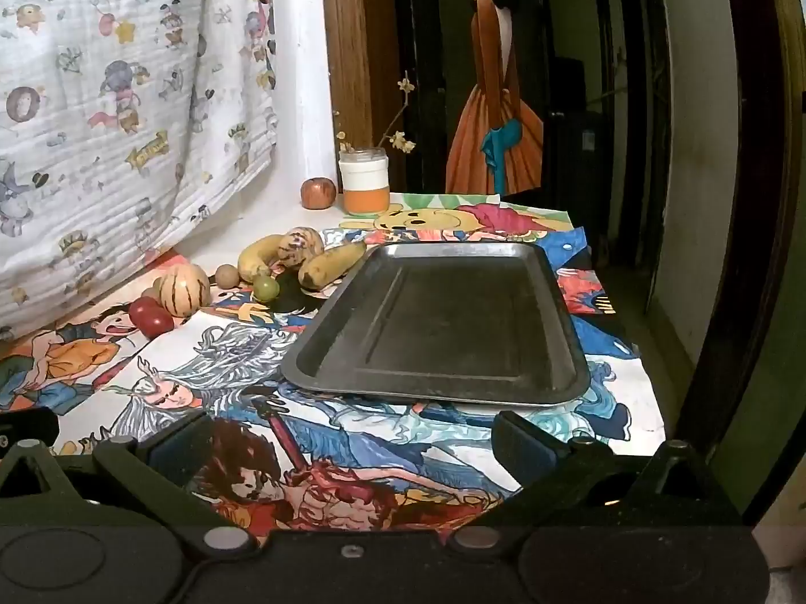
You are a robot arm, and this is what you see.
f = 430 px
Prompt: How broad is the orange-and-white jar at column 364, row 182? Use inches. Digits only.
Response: 3.0

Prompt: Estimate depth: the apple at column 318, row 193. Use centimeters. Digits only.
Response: 75.3

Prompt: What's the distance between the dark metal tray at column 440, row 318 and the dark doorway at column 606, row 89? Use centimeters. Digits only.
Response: 244.1

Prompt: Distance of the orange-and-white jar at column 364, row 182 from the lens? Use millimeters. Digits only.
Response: 682

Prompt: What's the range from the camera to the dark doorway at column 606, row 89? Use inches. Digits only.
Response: 74.8

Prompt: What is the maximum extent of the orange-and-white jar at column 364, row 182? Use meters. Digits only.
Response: 0.112

